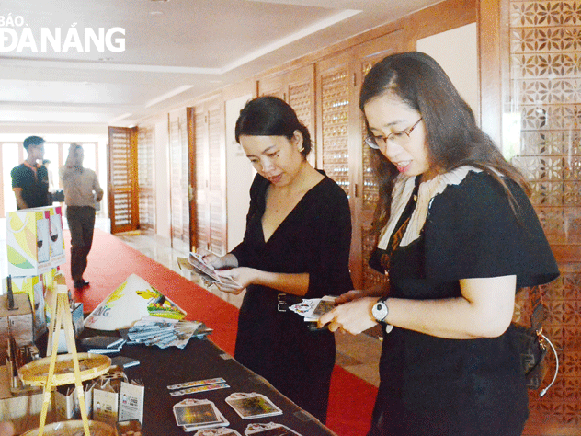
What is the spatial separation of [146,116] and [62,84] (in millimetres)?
4096

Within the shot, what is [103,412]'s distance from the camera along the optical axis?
129 centimetres

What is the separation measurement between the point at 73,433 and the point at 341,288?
3.45 ft

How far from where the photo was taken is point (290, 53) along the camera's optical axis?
6238mm

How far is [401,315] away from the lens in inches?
50.6

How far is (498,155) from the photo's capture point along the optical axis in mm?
1262

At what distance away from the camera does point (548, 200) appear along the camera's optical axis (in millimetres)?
3337

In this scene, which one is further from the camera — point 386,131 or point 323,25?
point 323,25

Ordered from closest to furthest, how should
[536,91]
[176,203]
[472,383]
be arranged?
[472,383], [536,91], [176,203]

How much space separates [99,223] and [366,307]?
16712 mm

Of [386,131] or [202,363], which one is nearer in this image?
[386,131]

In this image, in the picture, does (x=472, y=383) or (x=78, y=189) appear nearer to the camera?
(x=472, y=383)

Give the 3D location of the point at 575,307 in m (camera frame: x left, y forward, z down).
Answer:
(-1.72, 3.31, 0.54)

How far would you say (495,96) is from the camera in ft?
10.9

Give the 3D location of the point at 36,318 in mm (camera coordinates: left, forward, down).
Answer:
(952, 2062, 377)

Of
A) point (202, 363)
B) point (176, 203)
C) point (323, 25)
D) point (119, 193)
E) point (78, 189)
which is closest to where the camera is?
point (202, 363)

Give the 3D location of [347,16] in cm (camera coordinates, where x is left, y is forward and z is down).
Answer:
(-49, 466, -171)

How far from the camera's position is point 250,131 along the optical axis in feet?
6.54

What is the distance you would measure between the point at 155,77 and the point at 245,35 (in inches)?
103

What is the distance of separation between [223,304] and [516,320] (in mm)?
3757

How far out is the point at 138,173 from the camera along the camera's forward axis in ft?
46.6

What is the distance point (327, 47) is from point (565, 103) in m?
3.02

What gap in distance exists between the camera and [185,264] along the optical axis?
216 centimetres
